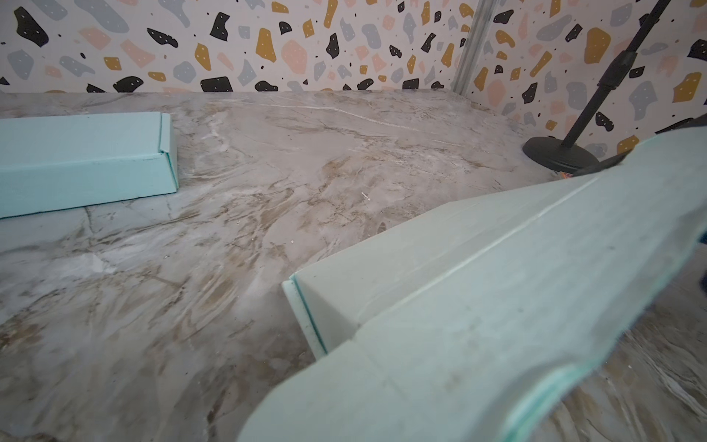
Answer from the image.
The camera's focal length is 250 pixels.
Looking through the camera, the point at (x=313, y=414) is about 6.9 centimetres away.
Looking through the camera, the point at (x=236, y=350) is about 16.3 centimetres away.
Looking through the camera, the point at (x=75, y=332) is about 16.0 centimetres away.
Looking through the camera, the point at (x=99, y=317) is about 16.8 centimetres away.
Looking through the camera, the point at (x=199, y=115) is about 41.3 centimetres away.
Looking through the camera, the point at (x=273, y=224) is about 25.0 centimetres away.
